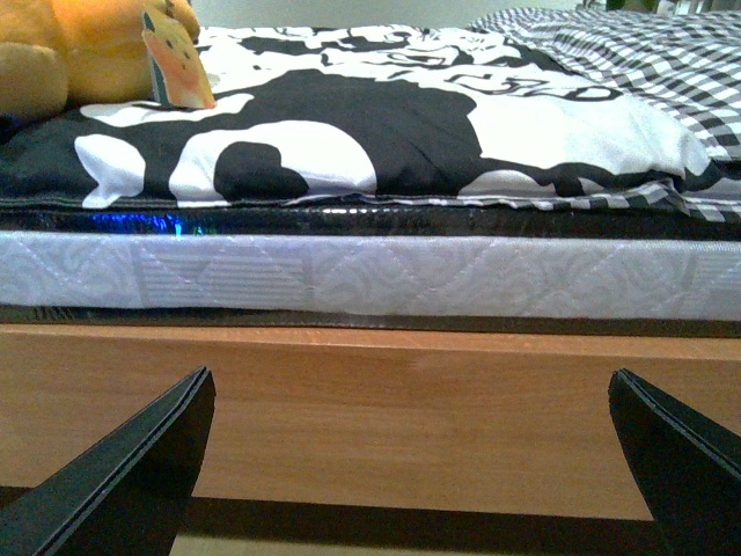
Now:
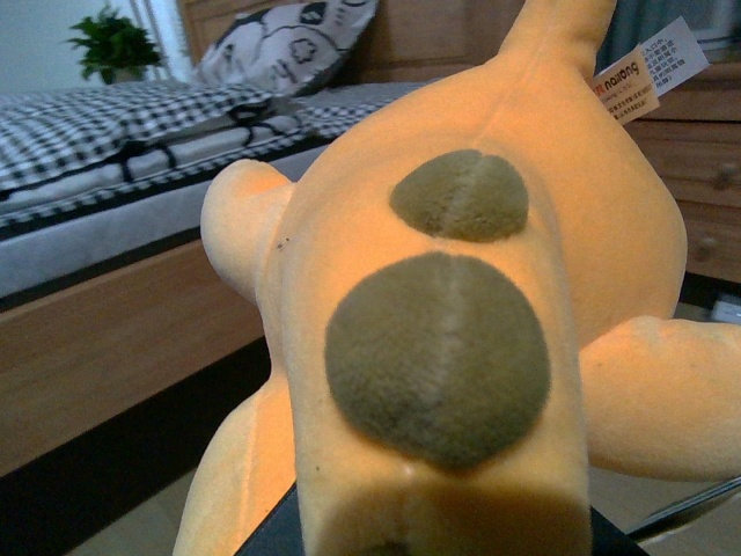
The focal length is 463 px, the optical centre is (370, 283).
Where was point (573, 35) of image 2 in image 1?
out of view
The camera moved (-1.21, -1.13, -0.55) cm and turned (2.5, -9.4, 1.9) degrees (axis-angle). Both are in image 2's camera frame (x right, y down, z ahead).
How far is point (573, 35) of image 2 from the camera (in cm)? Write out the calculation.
In image 1: out of view, so can't triangulate
Depth ≈ 14.4 cm
